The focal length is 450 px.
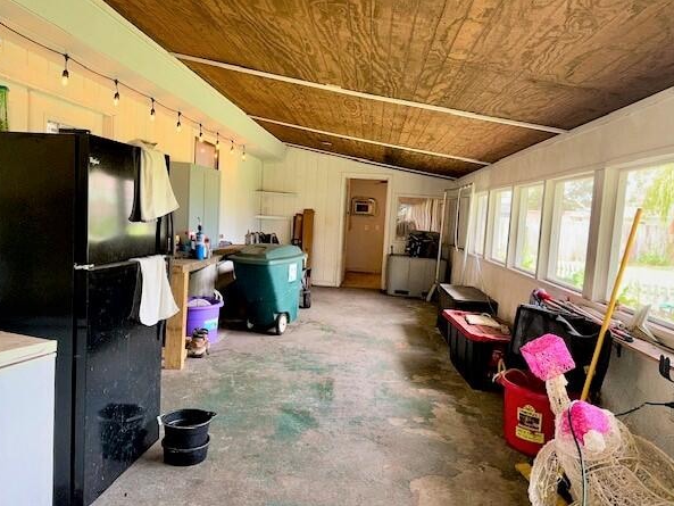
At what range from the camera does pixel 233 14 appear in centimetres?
254

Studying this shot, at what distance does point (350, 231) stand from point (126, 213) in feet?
30.9

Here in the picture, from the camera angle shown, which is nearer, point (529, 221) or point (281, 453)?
point (281, 453)

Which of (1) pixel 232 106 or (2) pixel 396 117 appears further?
(1) pixel 232 106

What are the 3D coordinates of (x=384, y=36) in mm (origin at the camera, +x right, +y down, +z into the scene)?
(252, -1137, 2352)

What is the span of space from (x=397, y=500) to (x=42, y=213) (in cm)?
214

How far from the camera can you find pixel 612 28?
180cm

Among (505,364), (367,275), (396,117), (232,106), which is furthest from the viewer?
(367,275)

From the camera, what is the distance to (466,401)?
11.5 feet

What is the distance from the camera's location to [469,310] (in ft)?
16.1

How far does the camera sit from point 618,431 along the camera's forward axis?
1919mm

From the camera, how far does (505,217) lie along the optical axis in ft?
18.5

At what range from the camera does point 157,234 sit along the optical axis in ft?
8.50

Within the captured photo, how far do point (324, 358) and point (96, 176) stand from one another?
2928mm

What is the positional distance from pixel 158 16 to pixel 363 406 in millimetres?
2979

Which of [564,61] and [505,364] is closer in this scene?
[564,61]

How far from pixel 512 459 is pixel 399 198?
6.34 m

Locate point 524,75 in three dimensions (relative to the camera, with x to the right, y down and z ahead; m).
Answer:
(1.05, -0.99, 2.49)

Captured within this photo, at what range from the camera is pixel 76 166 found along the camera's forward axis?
1.92 metres

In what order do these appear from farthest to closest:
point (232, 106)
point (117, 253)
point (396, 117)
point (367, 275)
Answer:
1. point (367, 275)
2. point (232, 106)
3. point (396, 117)
4. point (117, 253)

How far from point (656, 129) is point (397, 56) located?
1.52m

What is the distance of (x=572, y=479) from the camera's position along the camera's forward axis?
1.87m

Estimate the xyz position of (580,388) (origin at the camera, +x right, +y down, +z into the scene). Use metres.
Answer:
(1.45, 0.81, 2.66)
